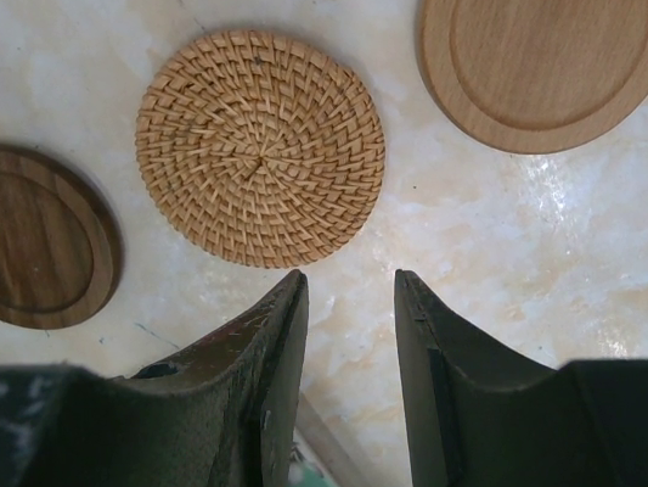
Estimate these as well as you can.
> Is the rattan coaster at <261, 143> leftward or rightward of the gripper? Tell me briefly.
Left, no doubt.
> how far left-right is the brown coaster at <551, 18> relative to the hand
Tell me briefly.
Looks like 0.070 metres right.
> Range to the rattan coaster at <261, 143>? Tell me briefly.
About 0.189 metres.
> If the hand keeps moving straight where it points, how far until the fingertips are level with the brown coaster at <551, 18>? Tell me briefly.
0.079 metres or so.
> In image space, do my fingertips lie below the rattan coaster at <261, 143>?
Yes.
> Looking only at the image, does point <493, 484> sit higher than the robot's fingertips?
No.
